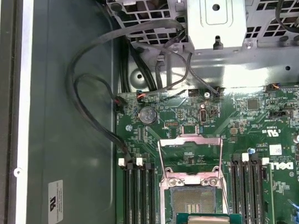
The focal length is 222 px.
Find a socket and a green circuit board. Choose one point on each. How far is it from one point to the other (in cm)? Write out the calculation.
Socket: pixel (191, 202), depth ≈ 24.9 cm
Green circuit board: pixel (261, 116), depth ≈ 25.2 cm
Gap across the image ≈ 12.5 cm
Depth gap = 25.2 - 24.9 = 0.3 cm
Distance = √(gap across the image² + depth gap²) = √(12.5² + 0.3²) = 12.5 cm
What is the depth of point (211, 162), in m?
0.253
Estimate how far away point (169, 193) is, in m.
0.253
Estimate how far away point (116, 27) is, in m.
0.266
